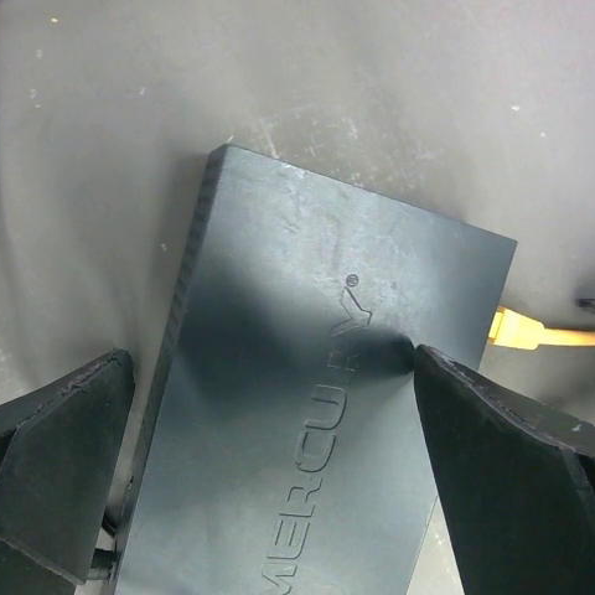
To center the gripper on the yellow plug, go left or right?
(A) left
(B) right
(B)
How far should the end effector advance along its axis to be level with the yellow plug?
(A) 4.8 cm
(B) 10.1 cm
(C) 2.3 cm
(C)
